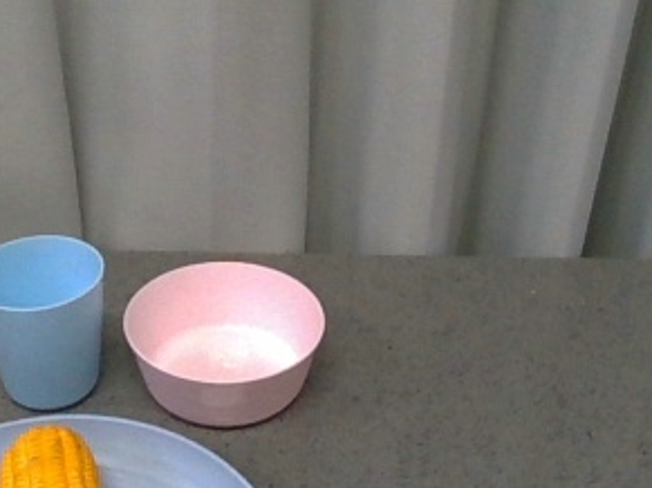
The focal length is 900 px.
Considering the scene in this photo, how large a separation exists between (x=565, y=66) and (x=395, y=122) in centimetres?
12.1

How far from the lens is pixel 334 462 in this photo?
0.497 meters

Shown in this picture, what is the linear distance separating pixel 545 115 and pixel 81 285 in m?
0.351

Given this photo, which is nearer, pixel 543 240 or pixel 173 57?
pixel 173 57

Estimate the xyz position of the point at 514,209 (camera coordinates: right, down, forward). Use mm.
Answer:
(142, -27, 706)

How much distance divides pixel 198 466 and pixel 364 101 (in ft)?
0.998

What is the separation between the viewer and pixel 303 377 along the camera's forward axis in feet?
1.720

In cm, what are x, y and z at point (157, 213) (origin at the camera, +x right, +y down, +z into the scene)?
(-12.7, -2.3, 66.6)

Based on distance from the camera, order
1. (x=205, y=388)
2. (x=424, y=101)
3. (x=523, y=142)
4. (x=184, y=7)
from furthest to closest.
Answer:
(x=523, y=142) > (x=424, y=101) > (x=184, y=7) > (x=205, y=388)

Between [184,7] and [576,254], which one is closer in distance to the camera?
[184,7]

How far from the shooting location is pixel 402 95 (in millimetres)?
634

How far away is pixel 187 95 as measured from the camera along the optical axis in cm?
60.8

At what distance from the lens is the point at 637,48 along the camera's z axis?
2.167 feet

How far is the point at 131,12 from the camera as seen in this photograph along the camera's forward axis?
1.906ft

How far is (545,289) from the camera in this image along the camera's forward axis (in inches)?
25.94

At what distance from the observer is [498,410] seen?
54.3 cm

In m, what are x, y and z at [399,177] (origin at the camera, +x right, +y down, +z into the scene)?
(0.053, -0.049, 0.669)

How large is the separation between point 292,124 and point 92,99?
0.143m

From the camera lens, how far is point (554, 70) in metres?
0.641

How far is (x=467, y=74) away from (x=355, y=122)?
85 millimetres

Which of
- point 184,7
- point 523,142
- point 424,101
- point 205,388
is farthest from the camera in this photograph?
point 523,142

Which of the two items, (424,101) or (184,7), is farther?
(424,101)

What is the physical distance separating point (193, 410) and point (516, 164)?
0.322 m
